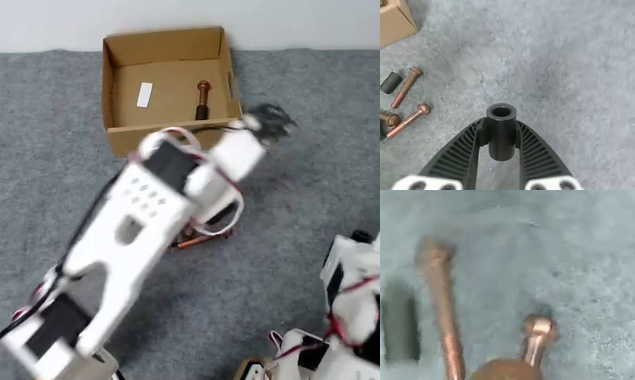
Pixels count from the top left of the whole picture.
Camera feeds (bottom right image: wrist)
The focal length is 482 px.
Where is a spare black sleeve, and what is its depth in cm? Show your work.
Location: (399, 327)
Edge pixels: (381, 322), (418, 319)
Size in pixels = √((418 − 381)² + (322 − 319)²) = 37 px
Real size ≈ 1.8 cm
Distance = focal length × real size ÷ size in pixels = 482 × 1.8 ÷ 37 = 23.4 cm
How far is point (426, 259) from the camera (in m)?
0.25
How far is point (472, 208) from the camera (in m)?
0.25
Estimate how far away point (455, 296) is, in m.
0.26
